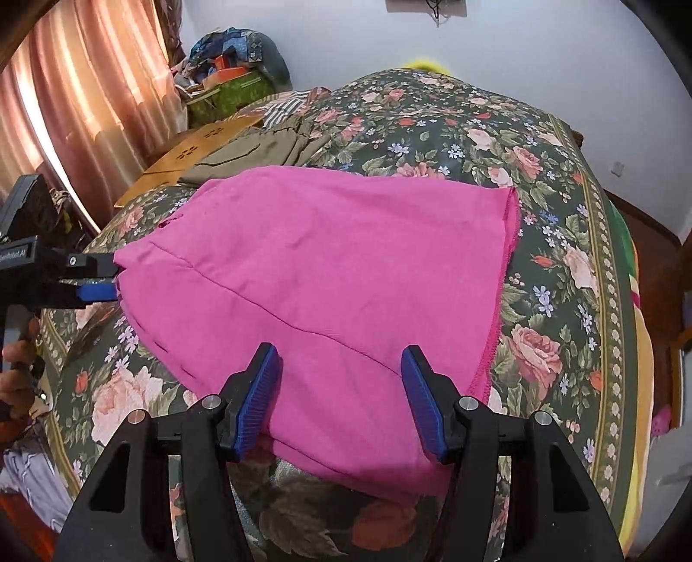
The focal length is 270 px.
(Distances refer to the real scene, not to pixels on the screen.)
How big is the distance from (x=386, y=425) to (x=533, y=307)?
15.8cm

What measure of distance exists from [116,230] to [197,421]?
41.2cm

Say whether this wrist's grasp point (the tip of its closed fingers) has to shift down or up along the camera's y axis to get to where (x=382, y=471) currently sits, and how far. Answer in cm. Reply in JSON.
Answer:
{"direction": "down", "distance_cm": 3.3}

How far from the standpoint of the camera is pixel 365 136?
0.34 metres

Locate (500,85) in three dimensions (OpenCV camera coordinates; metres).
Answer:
(0.852, -1.060, 0.900)

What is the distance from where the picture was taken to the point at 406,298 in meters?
0.14

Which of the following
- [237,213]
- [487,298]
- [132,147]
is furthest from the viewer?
[132,147]

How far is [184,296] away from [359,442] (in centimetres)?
12.1

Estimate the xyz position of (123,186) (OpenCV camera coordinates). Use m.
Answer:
(-1.305, -0.608, 1.145)

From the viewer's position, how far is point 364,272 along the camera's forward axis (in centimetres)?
14.7

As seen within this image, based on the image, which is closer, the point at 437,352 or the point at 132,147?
the point at 437,352

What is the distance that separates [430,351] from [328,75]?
1.77 m

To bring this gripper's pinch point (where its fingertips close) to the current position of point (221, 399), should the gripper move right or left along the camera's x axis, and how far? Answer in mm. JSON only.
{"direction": "left", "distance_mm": 38}

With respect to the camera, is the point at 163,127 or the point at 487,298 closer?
the point at 487,298

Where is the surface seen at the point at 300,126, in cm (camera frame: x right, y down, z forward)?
(-6.9, -29.2, 42.2)

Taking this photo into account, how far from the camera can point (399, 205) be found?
0.18 meters

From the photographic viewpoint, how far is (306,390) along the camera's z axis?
0.11 metres

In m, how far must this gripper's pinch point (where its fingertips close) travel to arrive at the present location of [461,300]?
0.07

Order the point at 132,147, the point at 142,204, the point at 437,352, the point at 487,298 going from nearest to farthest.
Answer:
the point at 437,352, the point at 487,298, the point at 142,204, the point at 132,147

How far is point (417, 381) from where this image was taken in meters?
0.09

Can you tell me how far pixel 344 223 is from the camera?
0.17 meters

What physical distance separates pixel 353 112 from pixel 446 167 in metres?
0.35

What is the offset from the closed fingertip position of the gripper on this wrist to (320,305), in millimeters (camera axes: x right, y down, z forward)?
(-10, -27, 5)

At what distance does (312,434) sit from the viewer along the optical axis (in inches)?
3.67

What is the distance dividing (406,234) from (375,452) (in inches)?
5.04

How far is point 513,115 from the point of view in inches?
13.39

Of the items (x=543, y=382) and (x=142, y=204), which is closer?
(x=543, y=382)
